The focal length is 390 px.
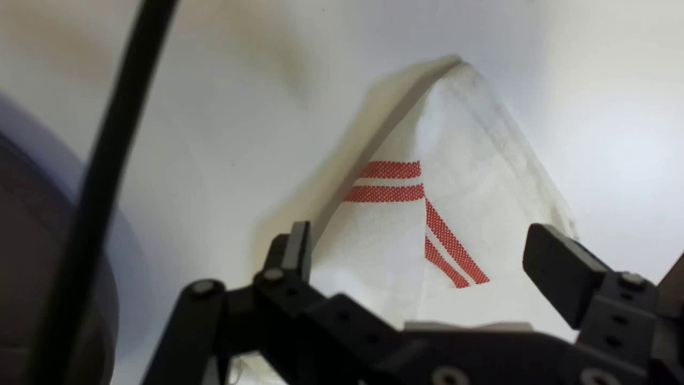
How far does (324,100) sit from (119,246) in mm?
187

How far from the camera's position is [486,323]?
32.5 centimetres

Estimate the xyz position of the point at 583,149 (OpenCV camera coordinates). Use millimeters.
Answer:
(151, -27, 245)

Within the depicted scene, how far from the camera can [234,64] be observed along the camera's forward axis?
22.4cm

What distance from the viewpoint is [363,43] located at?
0.710ft

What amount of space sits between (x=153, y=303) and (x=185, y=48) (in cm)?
20.3

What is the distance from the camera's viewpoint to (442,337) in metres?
0.094

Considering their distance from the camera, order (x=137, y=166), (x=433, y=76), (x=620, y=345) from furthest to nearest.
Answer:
(x=137, y=166)
(x=433, y=76)
(x=620, y=345)

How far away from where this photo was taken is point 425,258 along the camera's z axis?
0.279 metres

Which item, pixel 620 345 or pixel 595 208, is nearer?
pixel 620 345

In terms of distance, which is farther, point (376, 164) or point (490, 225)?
point (490, 225)

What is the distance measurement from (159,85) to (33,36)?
0.070 meters

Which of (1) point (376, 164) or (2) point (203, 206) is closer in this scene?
(1) point (376, 164)

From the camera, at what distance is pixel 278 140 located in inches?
9.69

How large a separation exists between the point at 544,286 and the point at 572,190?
5.64 inches

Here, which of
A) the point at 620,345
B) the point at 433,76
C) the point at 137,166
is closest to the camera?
the point at 620,345

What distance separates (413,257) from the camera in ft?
0.893

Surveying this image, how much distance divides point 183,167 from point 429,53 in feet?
0.553

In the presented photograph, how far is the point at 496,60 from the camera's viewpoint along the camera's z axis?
0.218m

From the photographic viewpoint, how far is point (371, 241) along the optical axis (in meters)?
0.252

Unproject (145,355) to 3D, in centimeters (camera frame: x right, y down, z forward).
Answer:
(-17.2, 14.3, 34.5)

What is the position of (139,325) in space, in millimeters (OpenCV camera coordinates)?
(-167, 110, 326)

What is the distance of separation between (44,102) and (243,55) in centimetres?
12.8
